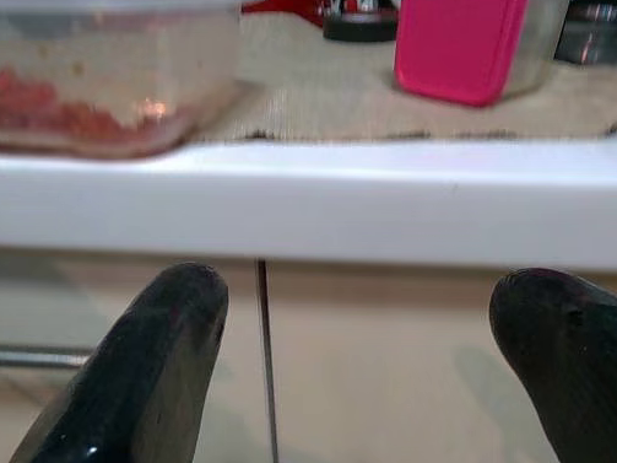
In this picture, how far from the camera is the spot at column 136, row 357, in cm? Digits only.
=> 6.5
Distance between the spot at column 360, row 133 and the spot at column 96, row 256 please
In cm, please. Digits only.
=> 12.8
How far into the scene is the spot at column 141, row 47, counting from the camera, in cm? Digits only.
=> 17.6
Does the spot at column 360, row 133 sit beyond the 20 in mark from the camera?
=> No.
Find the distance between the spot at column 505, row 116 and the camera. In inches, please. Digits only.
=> 9.3
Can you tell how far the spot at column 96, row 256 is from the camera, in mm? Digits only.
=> 221
